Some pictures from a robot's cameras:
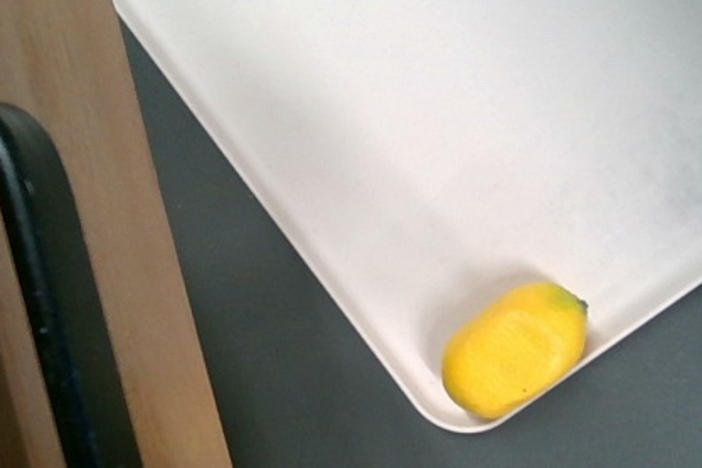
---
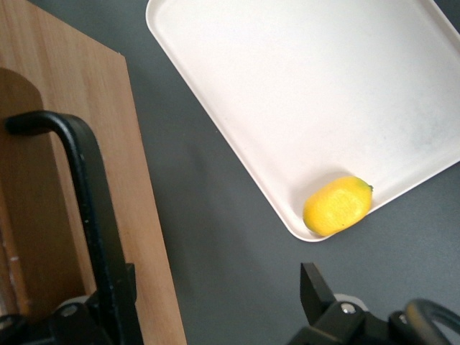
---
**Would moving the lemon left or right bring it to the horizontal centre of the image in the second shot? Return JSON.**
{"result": "left"}

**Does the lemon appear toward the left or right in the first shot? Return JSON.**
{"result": "right"}

